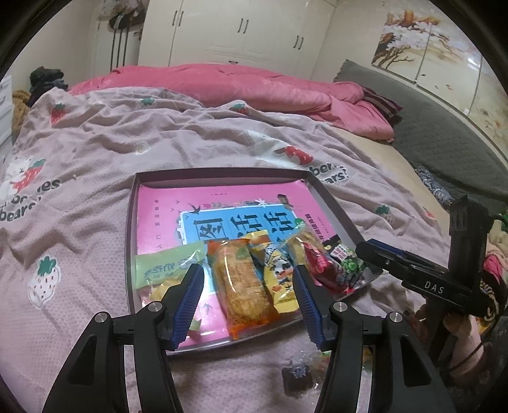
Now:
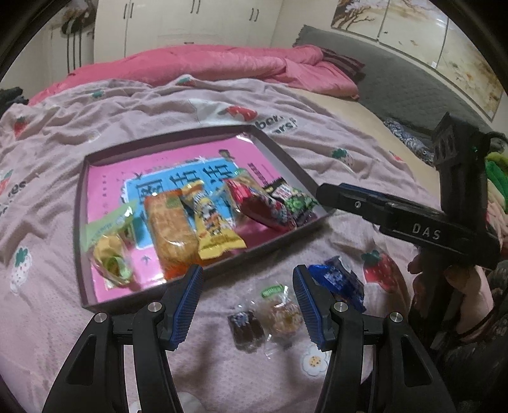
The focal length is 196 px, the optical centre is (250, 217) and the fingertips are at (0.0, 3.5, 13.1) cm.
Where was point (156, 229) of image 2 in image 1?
[227, 283]
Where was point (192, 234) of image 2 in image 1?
[262, 290]
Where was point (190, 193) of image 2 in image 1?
[260, 244]
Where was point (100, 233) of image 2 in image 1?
[158, 274]
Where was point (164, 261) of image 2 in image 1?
[234, 316]
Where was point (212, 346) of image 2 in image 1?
[265, 393]
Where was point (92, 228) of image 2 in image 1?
[145, 263]
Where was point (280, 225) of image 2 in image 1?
[337, 286]
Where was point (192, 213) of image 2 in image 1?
[261, 264]
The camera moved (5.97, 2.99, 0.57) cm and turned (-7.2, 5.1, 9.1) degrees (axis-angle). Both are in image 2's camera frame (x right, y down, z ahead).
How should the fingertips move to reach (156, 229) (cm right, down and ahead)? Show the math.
Same point in image 1: (227, 283)
Lens distortion: too large to triangulate
Estimated depth ≈ 16.9 cm
Right of the camera ≈ -8.8 cm
Down from the camera ≈ 1.1 cm
Offset = (right, down, depth) − fingertips = (-8.8, 1.1, 16.9) − (0.0, 3.5, 13.1) = (-8.8, -2.4, 3.8) cm
Would closing now pinch that exact spot? no
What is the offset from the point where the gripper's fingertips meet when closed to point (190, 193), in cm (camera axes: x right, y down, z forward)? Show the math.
Same point in image 1: (260, 244)
Lens distortion: small
With the camera's turn undone = (260, 244) rotated by (7.2, -5.1, -9.1) degrees = (245, 219)
Disparity in x = 245 − 190 = 55 px
Pixels from centre = 245 − 250 = -5 px
Depth = (focal length × move right − pixels from centre × move ahead) / disparity = (196 × 5.97 − (-5) × 0.57) / 55 = (1170.12 − (-2.85)) / 55 = 1172.97 / 55 = 21.3 cm
Right of the camera ≈ -6.7 cm
Down from the camera ≈ -2.7 cm
Offset = (right, down, depth) − fingertips = (-6.7, -2.7, 21.3) − (0.0, 3.5, 13.1) = (-6.7, -6.2, 8.2) cm
Would closing now pinch that exact spot? no
